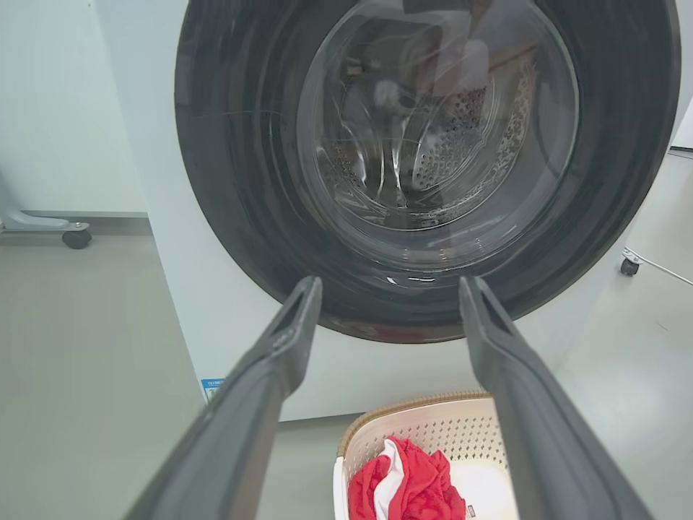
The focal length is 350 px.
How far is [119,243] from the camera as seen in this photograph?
1.03 m

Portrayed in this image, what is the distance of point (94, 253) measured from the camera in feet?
3.21

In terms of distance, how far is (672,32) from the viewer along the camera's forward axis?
0.911 ft

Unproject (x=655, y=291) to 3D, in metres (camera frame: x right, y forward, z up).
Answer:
(1.050, 1.062, -0.104)

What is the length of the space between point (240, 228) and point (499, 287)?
1.027 ft

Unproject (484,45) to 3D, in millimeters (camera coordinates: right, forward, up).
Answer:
(131, 327, 205)

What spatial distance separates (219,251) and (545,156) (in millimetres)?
390

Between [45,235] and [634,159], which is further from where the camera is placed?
[45,235]

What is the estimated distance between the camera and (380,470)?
438 millimetres

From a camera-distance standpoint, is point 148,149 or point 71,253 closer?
point 148,149

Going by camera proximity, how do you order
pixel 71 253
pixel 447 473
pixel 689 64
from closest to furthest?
1. pixel 689 64
2. pixel 447 473
3. pixel 71 253

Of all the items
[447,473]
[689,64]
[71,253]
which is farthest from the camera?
[71,253]

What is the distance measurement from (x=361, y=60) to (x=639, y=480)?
0.77 metres

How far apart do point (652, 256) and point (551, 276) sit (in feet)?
4.29

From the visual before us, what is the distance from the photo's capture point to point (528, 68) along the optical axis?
0.34 metres

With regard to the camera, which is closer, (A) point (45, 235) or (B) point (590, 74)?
(B) point (590, 74)

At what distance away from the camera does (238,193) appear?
35.9cm

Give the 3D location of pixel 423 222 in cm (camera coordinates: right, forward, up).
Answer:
(9.8, 43.9, 4.7)

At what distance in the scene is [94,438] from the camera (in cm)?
55.7

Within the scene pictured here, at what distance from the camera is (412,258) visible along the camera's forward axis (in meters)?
0.44

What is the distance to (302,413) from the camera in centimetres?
58.4

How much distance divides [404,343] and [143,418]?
1.486 feet

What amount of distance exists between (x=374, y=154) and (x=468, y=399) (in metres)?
0.36
